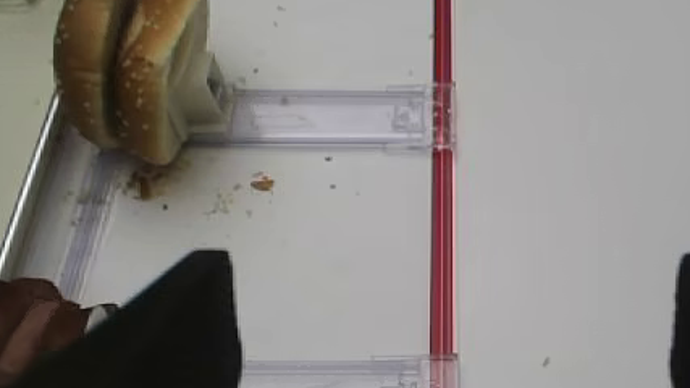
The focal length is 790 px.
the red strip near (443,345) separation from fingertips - 23.3 centimeters
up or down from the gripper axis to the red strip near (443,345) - down
